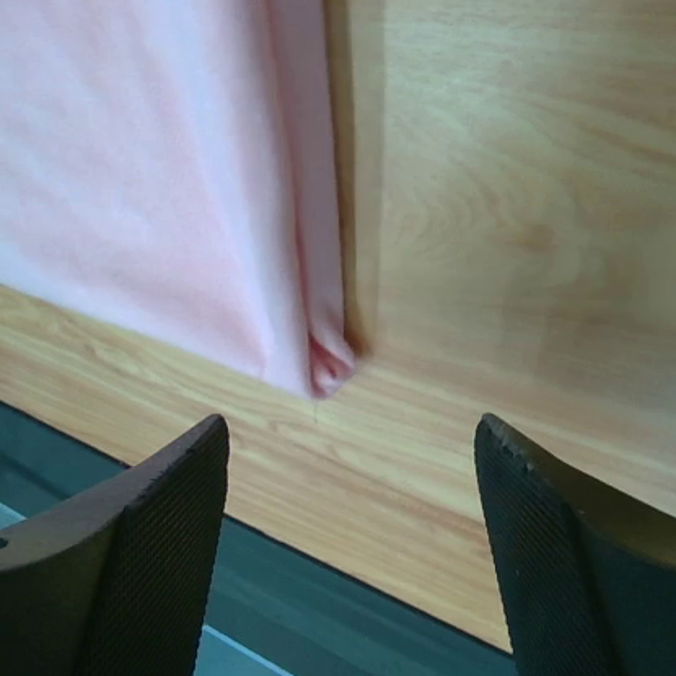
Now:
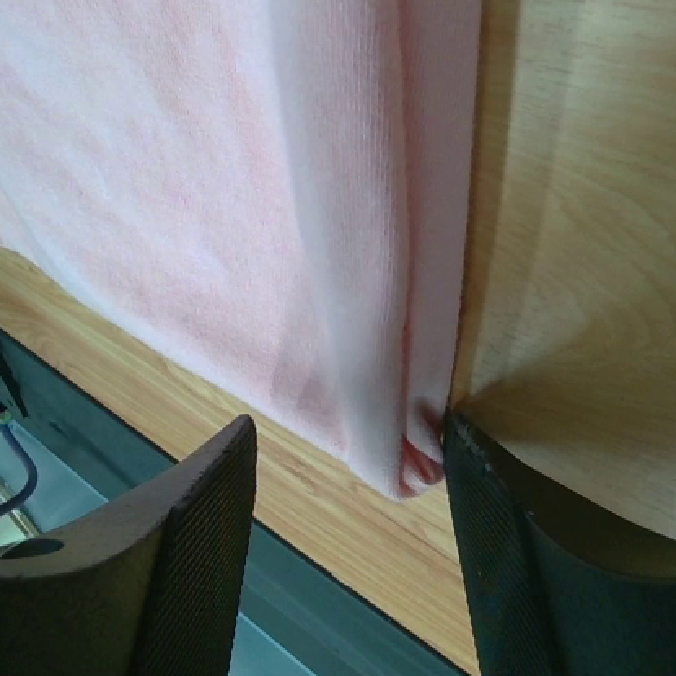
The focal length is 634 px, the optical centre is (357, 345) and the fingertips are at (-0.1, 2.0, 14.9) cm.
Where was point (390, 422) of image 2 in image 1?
[295, 324]
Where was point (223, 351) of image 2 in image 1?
[152, 298]
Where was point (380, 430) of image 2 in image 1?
[290, 338]
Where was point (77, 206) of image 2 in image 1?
[9, 186]
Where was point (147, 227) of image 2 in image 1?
[75, 196]
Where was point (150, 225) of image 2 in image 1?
[78, 194]
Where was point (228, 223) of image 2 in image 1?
[147, 180]
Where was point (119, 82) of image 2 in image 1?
[46, 67]
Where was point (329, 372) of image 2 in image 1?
[244, 299]
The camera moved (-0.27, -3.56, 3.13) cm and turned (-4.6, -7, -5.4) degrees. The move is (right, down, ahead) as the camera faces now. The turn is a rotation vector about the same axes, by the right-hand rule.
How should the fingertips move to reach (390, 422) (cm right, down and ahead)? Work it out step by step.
Match in image 1: (295, 324)
Lens distortion: small
Corrected for the turn = (295, 324) rotated by (4.6, 7, 5.4) degrees = (377, 271)
Disparity in y = 271 - 422 = -151 px
Pixels from centre = 271 - 345 = -74 px
Depth = (focal length × move down - pixels from centre × move ahead) / disparity = (634 × (-3.56) - (-74) × 3.13) / (-151) = (-2257.04 - (-231.62)) / (-151) = -2025.42 / (-151) = 13.4 cm
Right of the camera = (x - centre x) × depth / focal length = (390 - 357) × 13.4 / 634 = 0.7 cm
Down from the camera = (y - centre y) × depth / focal length = (422 - 345) × 13.4 / 634 = 1.6 cm
From the fingertips = (right, down, depth) - fingertips = (0.7, 1.6, 13.4) - (-0.1, 2.0, 14.9) = (0.8, -0.4, -1.5) cm
Between the fingers? maybe
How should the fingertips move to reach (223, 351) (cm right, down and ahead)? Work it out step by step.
Match in image 1: (152, 298)
Lens distortion: small
Corrected for the turn = (152, 298) rotated by (4.6, 7, 5.4) degrees = (241, 233)
Disparity in y = 233 - 351 = -118 px
Pixels from centre = 233 - 345 = -112 px
Depth = (focal length × move down - pixels from centre × move ahead) / disparity = (634 × (-3.56) - (-112) × 3.13) / (-118) = (-2257.04 - (-350.56)) / (-118) = -1906.48 / (-118) = 16.2 cm
Right of the camera = (x - centre x) × depth / focal length = (223 - 357) × 16.2 / 634 = -3.4 cm
Down from the camera = (y - centre y) × depth / focal length = (351 - 345) × 16.2 / 634 = 0.2 cm
From the fingertips = (right, down, depth) - fingertips = (-3.4, 0.2, 16.2) - (-0.1, 2.0, 14.9) = (-3.3, -1.8, 1.3) cm
Between the fingers? no
